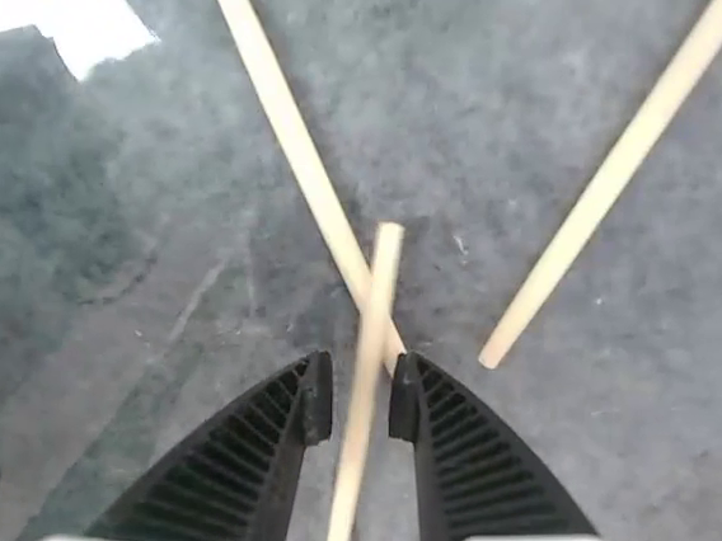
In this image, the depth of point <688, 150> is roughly 11 centimetres.
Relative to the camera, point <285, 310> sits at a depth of 13 centimetres.
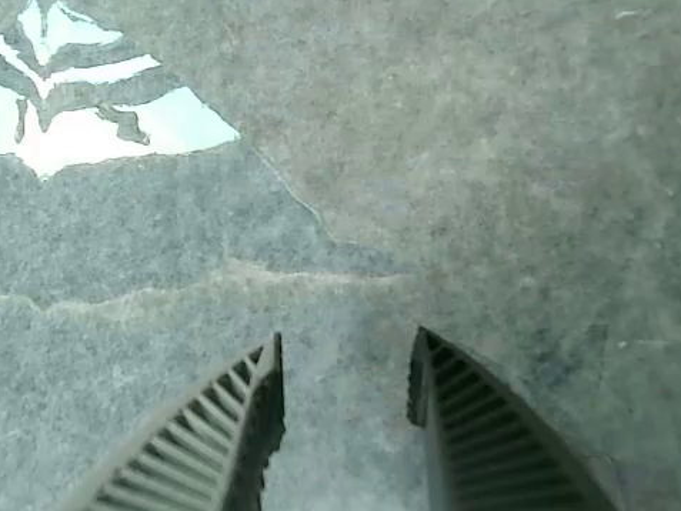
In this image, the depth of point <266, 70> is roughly 16 centimetres.
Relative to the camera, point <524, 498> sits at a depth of 8 centimetres.
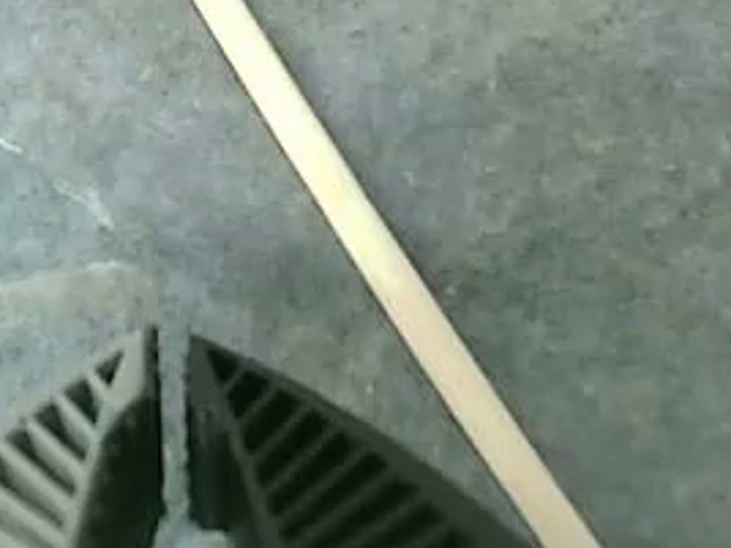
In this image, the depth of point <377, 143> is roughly 17 centimetres.
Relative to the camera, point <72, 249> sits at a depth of 17 centimetres.
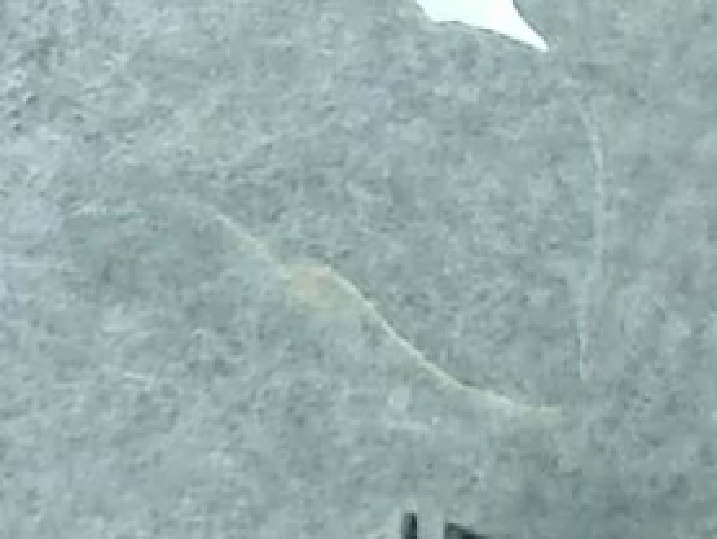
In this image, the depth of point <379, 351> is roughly 15 centimetres.
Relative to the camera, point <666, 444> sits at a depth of 14 centimetres.
